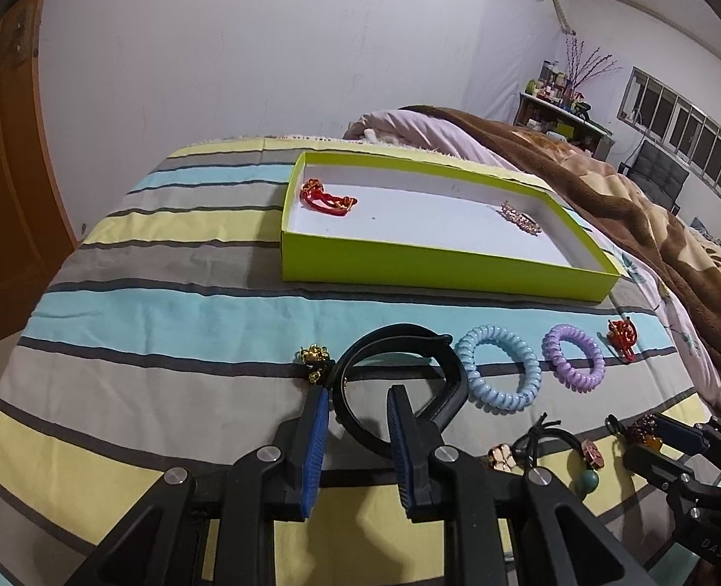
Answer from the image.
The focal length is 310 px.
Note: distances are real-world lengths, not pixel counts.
point [534, 435] → point [200, 280] length	0.207 m
camera proximity point [318, 440] vs point [410, 316]	point [318, 440]
Euclidean distance point [410, 316] to point [329, 104]	1.339 m
